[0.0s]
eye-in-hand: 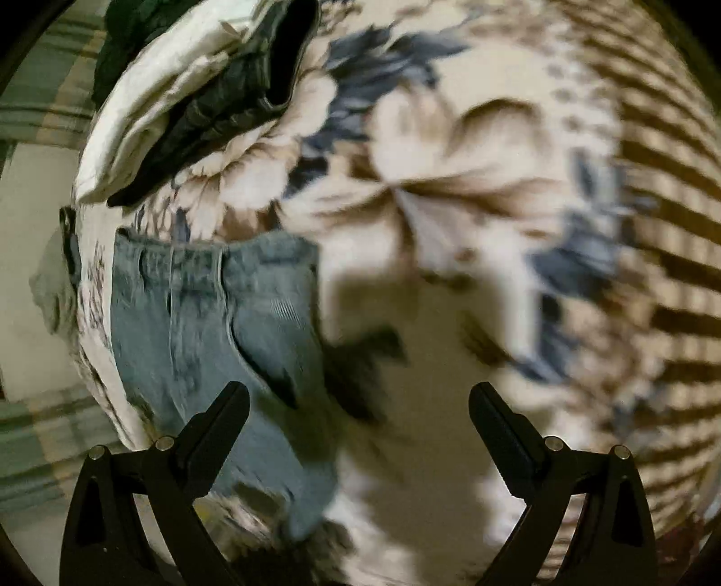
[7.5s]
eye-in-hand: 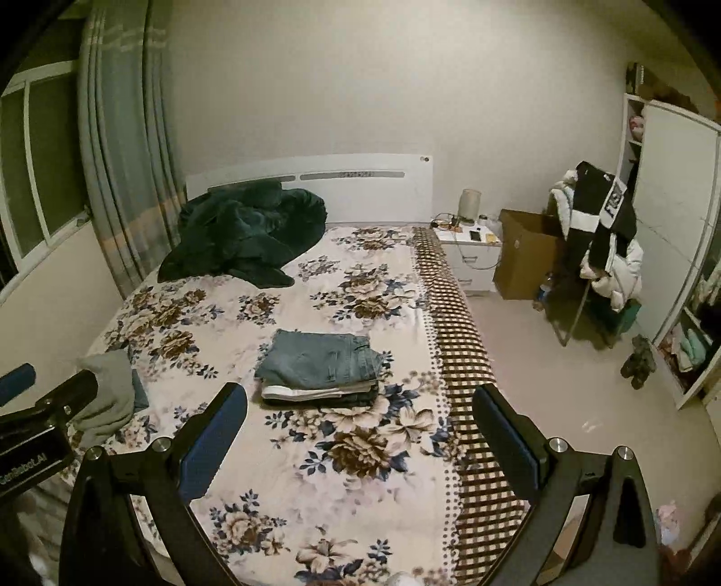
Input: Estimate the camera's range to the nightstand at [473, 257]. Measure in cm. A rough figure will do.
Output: 165 centimetres.
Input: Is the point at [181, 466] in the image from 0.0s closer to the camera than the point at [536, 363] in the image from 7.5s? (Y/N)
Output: Y.
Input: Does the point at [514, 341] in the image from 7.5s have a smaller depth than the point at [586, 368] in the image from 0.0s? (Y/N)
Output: N.
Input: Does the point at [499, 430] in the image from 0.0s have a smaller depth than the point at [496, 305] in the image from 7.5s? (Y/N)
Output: Y.
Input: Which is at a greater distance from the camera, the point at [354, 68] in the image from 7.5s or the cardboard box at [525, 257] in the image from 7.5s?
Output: The cardboard box at [525, 257] in the image from 7.5s.
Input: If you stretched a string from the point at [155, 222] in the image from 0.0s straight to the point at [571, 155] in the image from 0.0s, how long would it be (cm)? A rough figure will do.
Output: 36 centimetres.
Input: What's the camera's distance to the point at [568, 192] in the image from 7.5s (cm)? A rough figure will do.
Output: 120 centimetres.
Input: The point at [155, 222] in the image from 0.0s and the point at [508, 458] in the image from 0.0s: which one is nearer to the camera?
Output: The point at [508, 458] in the image from 0.0s.
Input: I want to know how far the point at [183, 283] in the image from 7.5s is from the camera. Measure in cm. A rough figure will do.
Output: 122 centimetres.
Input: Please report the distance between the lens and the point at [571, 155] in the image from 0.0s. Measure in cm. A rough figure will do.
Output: 8 centimetres.
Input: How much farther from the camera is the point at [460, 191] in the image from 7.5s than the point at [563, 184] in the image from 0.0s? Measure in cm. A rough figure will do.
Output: 160 centimetres.
